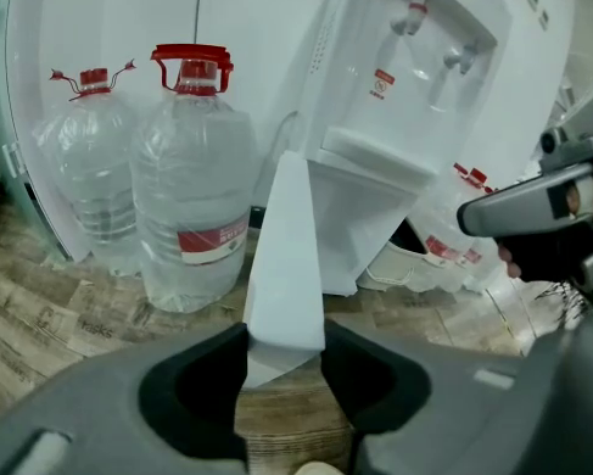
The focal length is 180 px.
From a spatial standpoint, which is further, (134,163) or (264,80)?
(264,80)

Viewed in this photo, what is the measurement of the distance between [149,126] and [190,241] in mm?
208

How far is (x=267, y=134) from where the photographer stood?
0.481 meters

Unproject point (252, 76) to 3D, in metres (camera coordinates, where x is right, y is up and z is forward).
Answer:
(-0.107, 0.410, 0.367)

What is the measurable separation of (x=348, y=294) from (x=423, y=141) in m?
0.459

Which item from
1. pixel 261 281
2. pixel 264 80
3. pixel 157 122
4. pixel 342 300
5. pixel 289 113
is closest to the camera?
pixel 261 281

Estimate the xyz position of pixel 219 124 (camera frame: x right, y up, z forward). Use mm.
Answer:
(-113, 168, 234)

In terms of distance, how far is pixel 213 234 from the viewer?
1.078 ft

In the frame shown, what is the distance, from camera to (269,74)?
37.0 cm

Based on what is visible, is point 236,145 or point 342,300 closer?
point 236,145

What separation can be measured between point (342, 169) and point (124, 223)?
0.478 meters

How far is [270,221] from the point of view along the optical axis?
0.133 meters

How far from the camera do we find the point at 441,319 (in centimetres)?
62.2

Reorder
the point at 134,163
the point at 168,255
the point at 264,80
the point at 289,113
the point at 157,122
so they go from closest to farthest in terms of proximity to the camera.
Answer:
the point at 157,122 < the point at 134,163 < the point at 168,255 < the point at 264,80 < the point at 289,113

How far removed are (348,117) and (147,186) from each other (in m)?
0.339

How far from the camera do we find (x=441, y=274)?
2.091 ft

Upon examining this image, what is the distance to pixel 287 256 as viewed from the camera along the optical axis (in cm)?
11.6

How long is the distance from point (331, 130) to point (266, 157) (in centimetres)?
32.6

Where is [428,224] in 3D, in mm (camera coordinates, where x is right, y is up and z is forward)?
(469, 44, 581)

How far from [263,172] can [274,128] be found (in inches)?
5.55

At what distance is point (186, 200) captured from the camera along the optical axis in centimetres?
26.1

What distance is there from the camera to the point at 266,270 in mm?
107

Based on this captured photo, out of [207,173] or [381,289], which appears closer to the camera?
[207,173]
